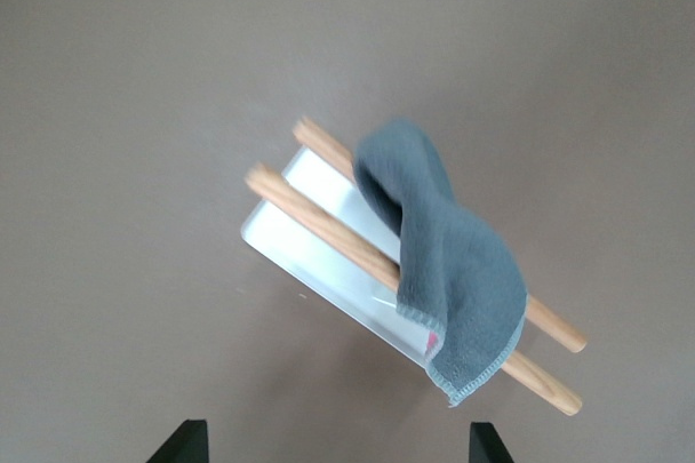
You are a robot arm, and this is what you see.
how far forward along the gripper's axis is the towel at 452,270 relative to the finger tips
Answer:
Approximately 47 millimetres.
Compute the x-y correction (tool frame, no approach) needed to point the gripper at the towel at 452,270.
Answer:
49 millimetres to the right and 55 millimetres up should do it.
